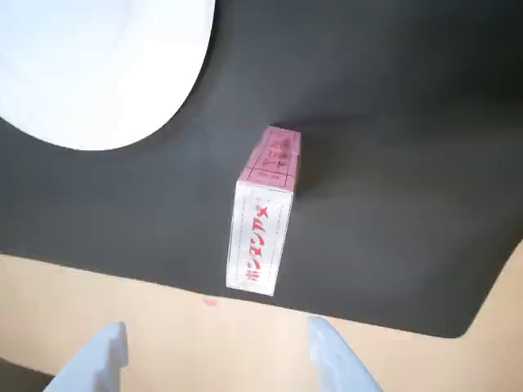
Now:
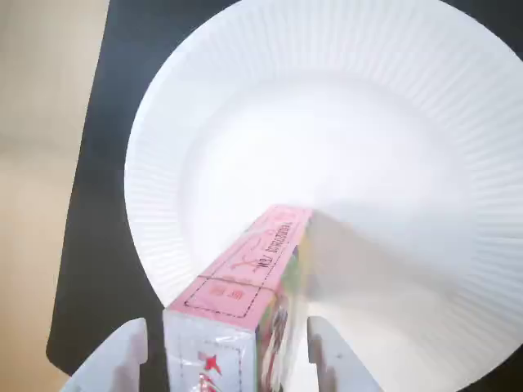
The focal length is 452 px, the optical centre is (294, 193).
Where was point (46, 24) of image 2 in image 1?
out of view
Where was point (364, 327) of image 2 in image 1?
[122, 43]
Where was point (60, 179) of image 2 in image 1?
out of view
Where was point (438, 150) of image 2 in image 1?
out of view
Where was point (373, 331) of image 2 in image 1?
[129, 43]
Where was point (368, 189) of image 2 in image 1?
out of view
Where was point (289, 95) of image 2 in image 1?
out of view
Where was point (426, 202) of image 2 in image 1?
out of view
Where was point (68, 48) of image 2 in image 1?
out of view
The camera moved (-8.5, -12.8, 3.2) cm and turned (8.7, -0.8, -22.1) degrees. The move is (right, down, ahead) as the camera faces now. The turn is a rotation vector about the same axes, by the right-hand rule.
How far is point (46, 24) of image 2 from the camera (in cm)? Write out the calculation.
In image 1: out of view, so can't triangulate
Estimated depth ≈ 20.4 cm
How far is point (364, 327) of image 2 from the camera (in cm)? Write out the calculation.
In image 1: (122, 43)
Lens distortion: too large to triangulate
Estimated depth ≈ 17.9 cm
